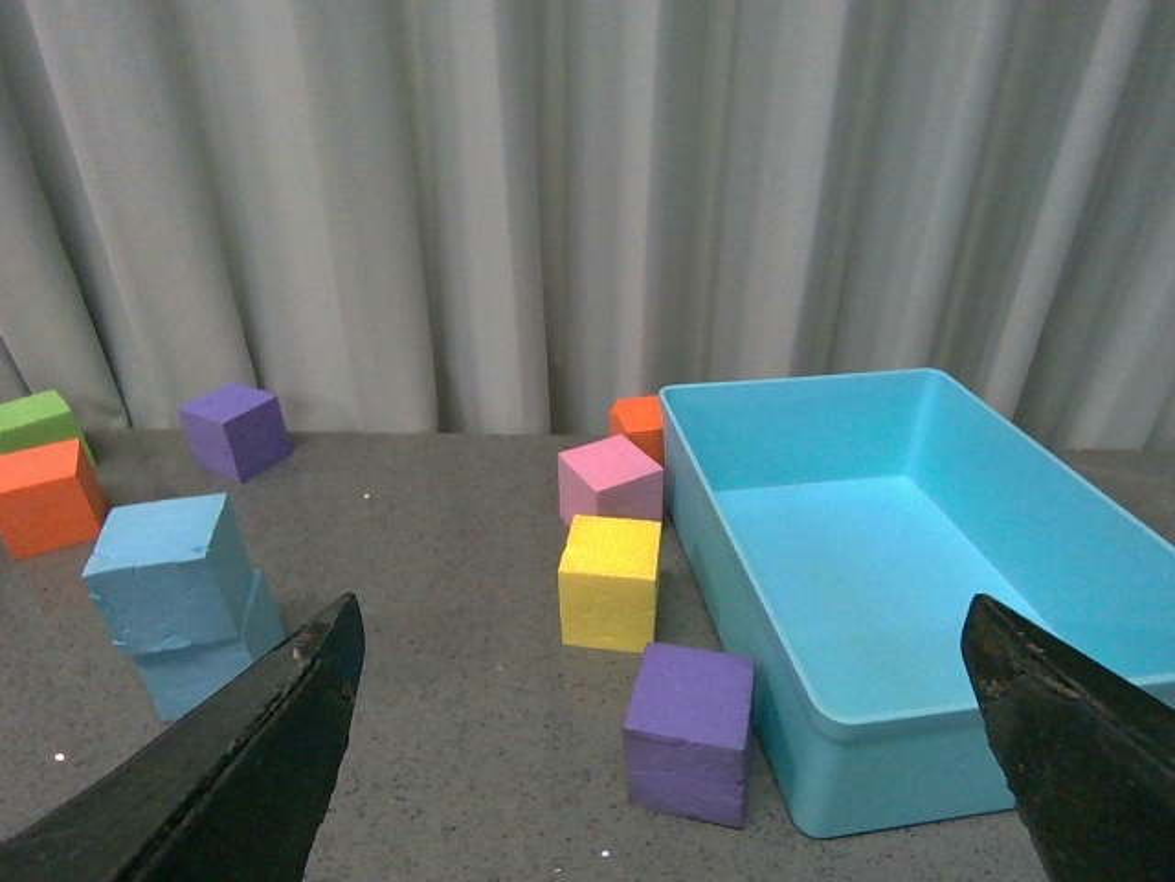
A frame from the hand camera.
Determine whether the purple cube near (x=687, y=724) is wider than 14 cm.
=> no
